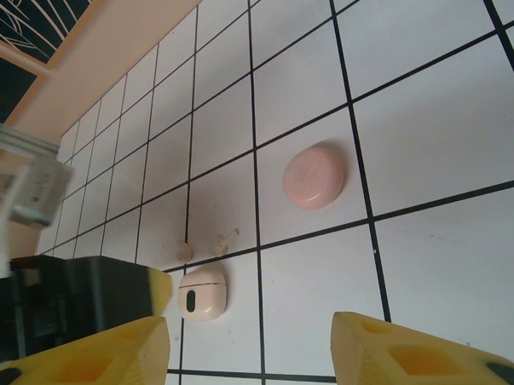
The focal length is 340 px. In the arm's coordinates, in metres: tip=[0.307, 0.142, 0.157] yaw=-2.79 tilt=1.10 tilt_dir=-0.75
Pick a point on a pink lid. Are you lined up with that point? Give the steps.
Pink lid: at (314, 174)
Going straight down, the gripper lands at: (421, 349)
Gap right in the picture ≈ -0.040 m
Gap up in the picture ≈ 0.121 m
Picture right, in the arm's axes = (cos(yaw), sin(yaw)) = (cos(-2.79), sin(-2.79)) = (-0.939, -0.344)
Picture up, in the arm's axes = (-sin(yaw), cos(yaw)) = (0.344, -0.939)
Move = gap right * picture right + gap up * picture up = -0.040 * (-0.939, -0.344) + 0.121 * (0.344, -0.939) = (0.079, -0.100) m
Goal = tip + move = (0.307, 0.142) + (0.079, -0.100) = (0.386, 0.042) m
Distance to move = sqrt(0.079^2 + (-0.100)^2) = 0.127 m
Lined up (within 0.02 m)? 0.127 >= 0.02, so no
